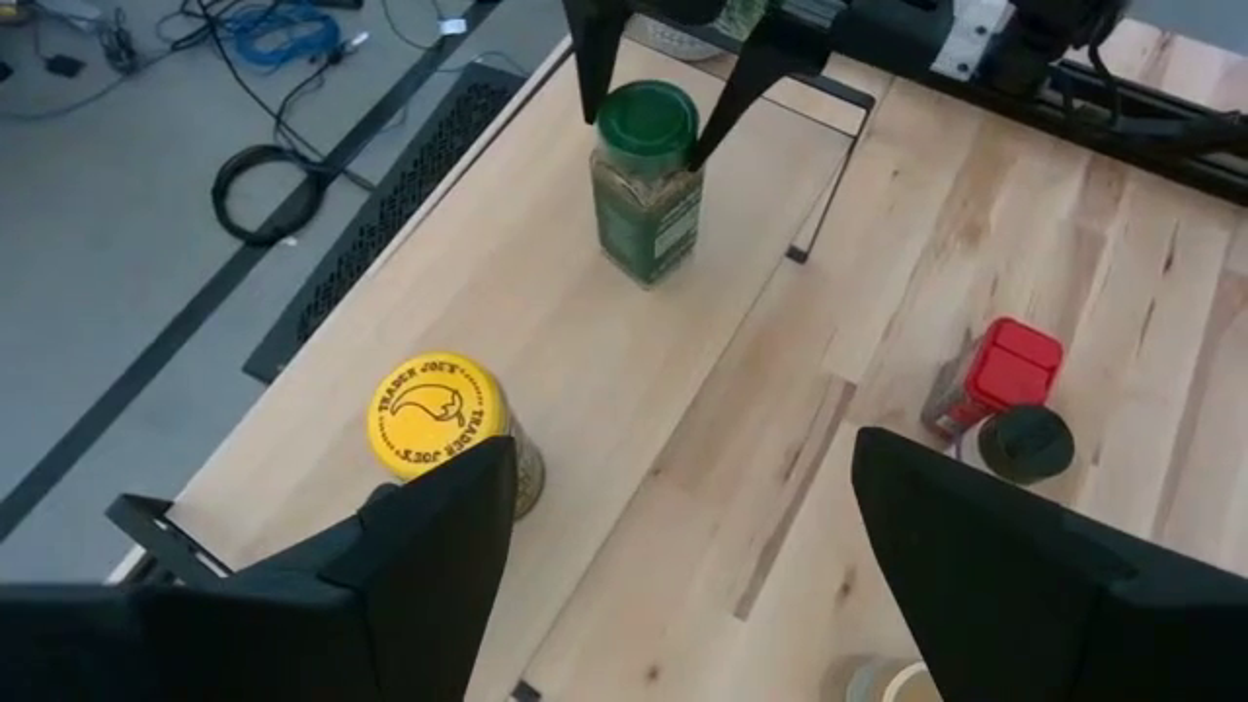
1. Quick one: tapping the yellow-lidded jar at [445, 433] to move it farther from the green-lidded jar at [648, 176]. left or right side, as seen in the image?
Right
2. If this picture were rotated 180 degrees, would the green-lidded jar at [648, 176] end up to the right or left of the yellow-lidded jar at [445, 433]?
Left
